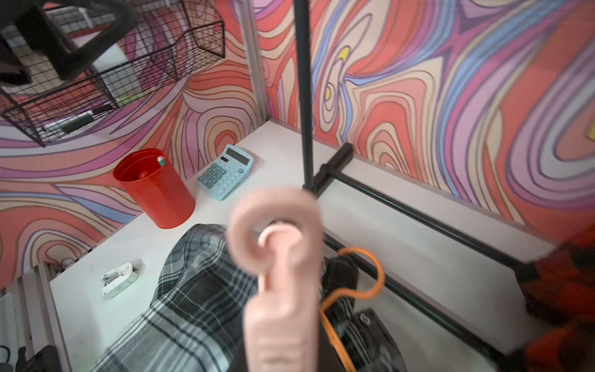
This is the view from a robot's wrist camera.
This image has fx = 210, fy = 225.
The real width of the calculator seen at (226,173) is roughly 5.9 inches.
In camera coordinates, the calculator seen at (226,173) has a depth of 23.0 inches.
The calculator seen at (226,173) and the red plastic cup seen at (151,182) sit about 7.8 inches from each other.
